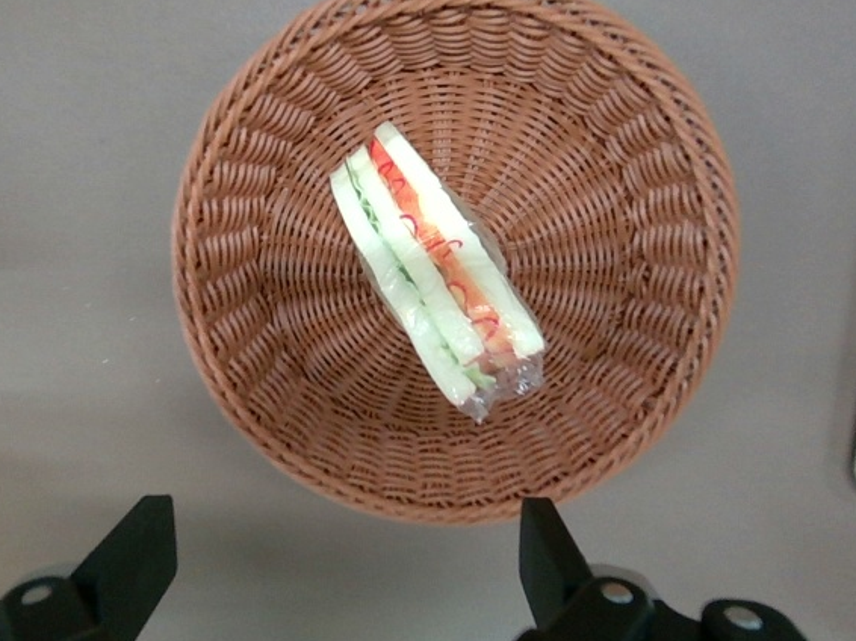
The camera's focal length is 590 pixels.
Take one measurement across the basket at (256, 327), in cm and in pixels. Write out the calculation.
Actual span ~ 28.7 cm
Edges: (186, 335), (723, 156)
Span in the image = sqrt((723 - 186)**2 + (335 - 156)**2) = 566 px
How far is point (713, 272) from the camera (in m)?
0.294
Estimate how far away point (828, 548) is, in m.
0.401
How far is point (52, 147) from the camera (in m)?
0.349
